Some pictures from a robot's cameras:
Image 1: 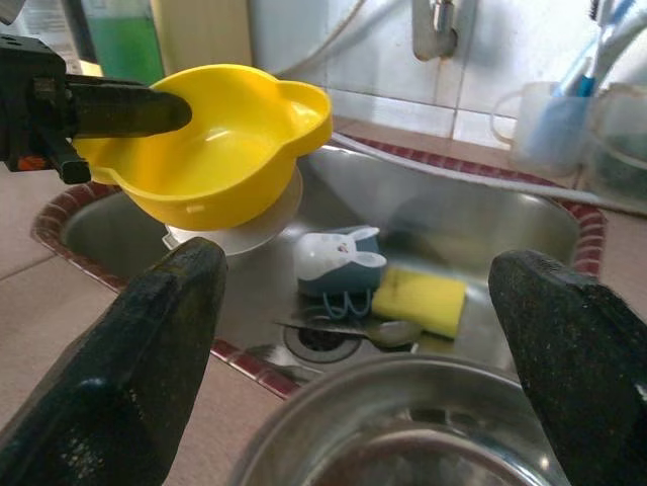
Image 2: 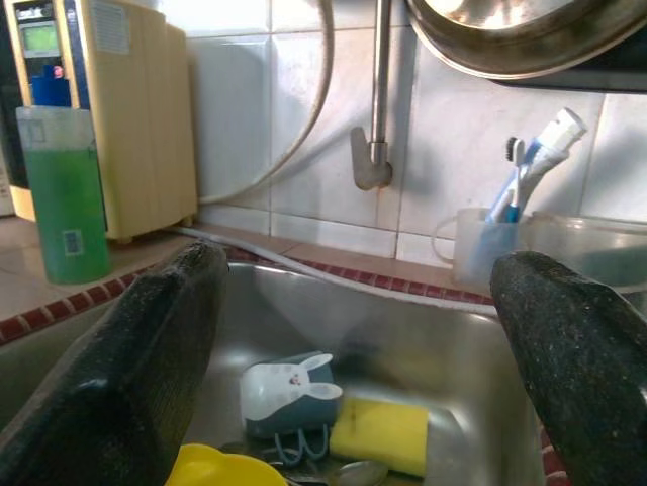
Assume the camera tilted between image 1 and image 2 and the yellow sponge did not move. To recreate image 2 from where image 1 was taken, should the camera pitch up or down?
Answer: up
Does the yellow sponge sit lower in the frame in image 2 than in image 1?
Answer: yes
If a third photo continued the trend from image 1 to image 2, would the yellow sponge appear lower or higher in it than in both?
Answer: lower
